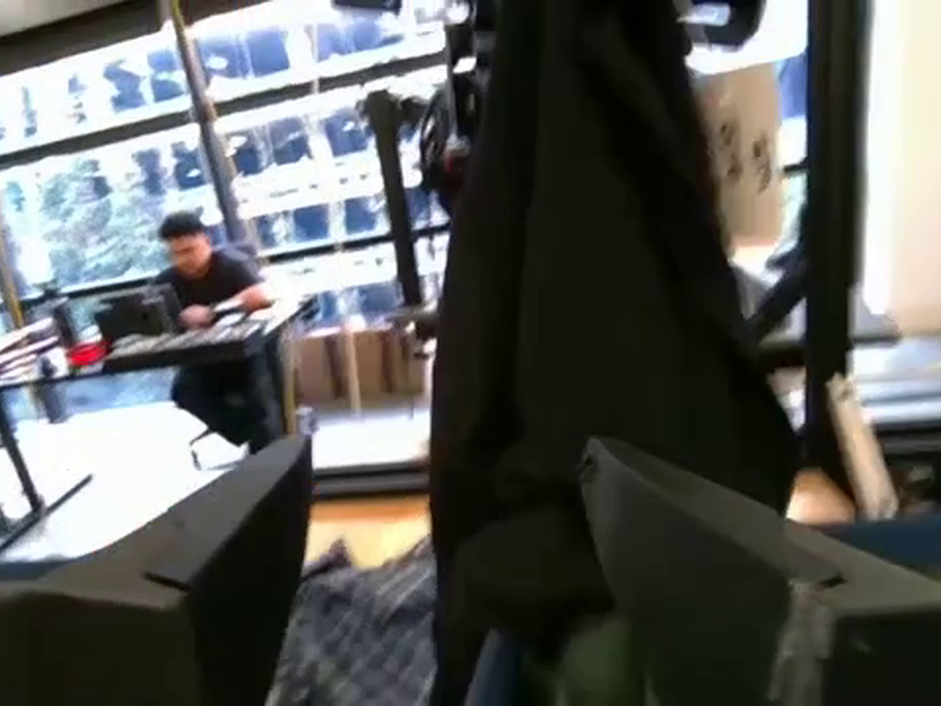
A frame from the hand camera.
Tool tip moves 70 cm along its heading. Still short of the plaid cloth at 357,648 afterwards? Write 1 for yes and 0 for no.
0
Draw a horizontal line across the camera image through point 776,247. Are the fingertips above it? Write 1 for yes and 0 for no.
0
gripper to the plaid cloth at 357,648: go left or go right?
left
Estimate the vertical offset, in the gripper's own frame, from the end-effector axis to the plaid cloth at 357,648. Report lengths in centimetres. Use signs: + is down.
32.8
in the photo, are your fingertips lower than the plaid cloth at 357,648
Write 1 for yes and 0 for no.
0
